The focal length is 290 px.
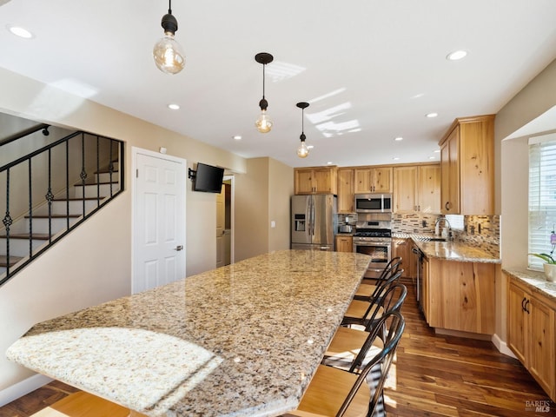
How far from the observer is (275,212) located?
5188 mm

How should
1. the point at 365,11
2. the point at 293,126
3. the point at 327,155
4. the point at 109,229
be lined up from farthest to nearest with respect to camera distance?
1. the point at 327,155
2. the point at 293,126
3. the point at 109,229
4. the point at 365,11

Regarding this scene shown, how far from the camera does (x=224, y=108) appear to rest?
106 inches

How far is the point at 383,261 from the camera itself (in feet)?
18.1

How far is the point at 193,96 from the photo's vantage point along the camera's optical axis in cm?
244

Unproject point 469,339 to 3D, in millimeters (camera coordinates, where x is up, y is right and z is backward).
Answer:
(-1346, 1972, -2951)

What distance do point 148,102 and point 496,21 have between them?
250 centimetres

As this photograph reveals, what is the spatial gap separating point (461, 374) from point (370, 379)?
4.79 ft

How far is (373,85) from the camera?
7.27 feet

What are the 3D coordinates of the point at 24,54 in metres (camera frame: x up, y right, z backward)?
(0.97, -1.59, -1.80)

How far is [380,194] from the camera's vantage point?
5.82 meters

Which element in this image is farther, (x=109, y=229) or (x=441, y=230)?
(x=441, y=230)

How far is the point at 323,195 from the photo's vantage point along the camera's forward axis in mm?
5766

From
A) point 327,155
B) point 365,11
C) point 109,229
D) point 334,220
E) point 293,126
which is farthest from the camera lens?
point 334,220

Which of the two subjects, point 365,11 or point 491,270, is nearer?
point 365,11

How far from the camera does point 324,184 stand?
5.98 metres

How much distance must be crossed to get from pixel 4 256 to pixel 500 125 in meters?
4.79

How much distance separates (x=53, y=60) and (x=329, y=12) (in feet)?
5.83

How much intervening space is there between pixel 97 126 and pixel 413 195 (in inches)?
208

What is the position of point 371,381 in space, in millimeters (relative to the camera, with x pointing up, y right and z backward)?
(-786, 424, -1301)

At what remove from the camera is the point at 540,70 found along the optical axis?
1966 millimetres

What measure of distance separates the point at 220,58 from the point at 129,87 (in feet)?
2.93

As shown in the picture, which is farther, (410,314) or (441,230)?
(441,230)
